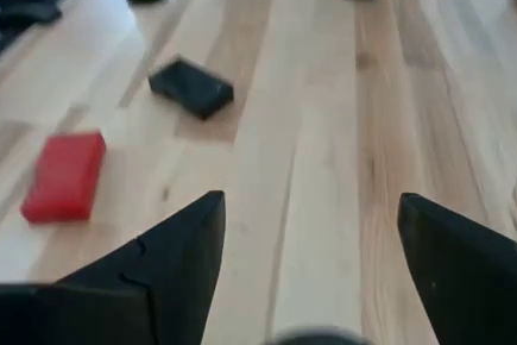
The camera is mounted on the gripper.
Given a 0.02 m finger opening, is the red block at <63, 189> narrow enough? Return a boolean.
False
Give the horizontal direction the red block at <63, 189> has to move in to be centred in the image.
Right
